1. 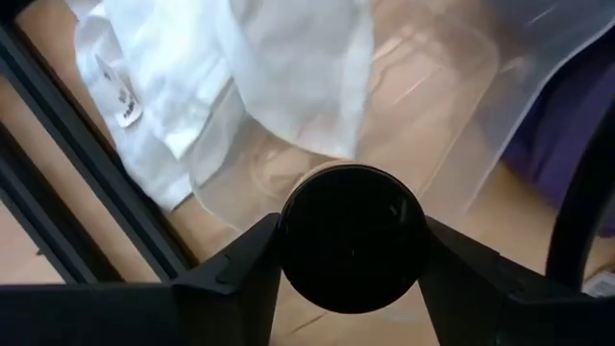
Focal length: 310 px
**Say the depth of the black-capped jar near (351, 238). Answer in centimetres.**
about 8.8 centimeters

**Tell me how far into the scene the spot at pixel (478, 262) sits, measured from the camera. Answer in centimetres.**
about 7.0 centimeters

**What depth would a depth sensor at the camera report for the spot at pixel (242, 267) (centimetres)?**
about 6.8 centimeters

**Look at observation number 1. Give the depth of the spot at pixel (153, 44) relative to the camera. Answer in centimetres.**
about 18.2 centimeters

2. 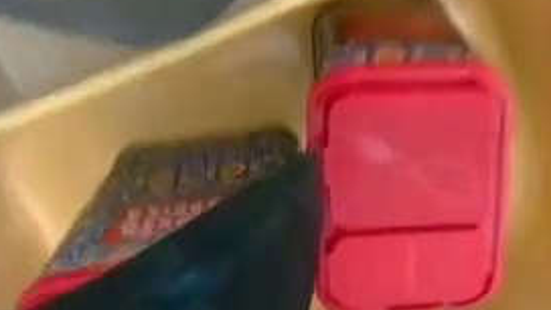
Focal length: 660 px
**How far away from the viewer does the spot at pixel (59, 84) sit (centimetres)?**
about 24.0 centimeters

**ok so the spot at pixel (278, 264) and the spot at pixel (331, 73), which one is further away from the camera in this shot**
the spot at pixel (331, 73)

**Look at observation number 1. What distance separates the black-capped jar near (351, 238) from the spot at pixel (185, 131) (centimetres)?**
about 14.4 centimeters

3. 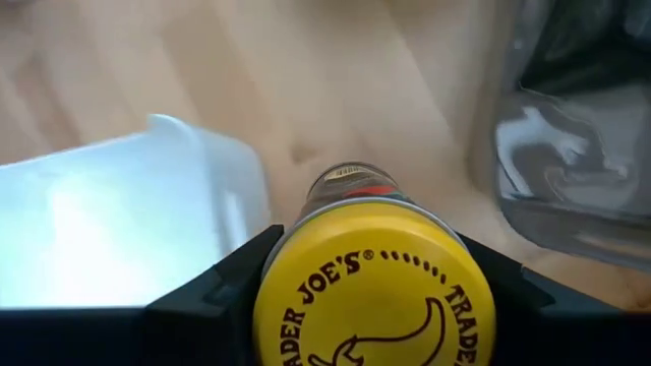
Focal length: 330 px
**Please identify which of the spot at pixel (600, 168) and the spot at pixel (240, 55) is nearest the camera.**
the spot at pixel (600, 168)

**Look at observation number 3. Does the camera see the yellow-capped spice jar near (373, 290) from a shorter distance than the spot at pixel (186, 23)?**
yep

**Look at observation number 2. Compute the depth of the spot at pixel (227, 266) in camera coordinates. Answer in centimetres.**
about 7.2 centimeters

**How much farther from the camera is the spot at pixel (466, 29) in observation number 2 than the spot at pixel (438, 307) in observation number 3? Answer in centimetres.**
14.2 centimeters

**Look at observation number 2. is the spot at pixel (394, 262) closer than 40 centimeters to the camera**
yep

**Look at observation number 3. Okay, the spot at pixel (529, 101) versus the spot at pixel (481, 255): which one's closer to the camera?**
the spot at pixel (481, 255)

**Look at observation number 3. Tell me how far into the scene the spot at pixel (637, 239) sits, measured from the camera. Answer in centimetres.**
about 18.0 centimeters

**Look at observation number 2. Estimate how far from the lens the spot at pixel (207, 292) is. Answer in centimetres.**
about 6.7 centimeters

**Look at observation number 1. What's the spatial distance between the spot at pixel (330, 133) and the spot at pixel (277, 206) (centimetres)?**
about 9.4 centimeters

